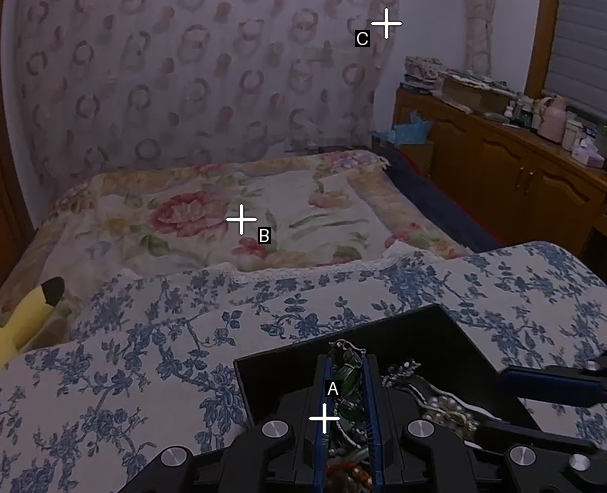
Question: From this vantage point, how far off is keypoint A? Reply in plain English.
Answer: The depth of keypoint A is 8.1 centimetres.

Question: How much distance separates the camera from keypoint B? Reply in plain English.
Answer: Seen from the camera, keypoint B lies at a depth of 93.7 centimetres.

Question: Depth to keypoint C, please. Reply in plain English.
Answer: Keypoint C appears at a camera distance of 167.5 centimetres.

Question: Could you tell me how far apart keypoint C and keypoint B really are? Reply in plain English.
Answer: As the crow flies, keypoint C to keypoint B is 165.6 centimetres.

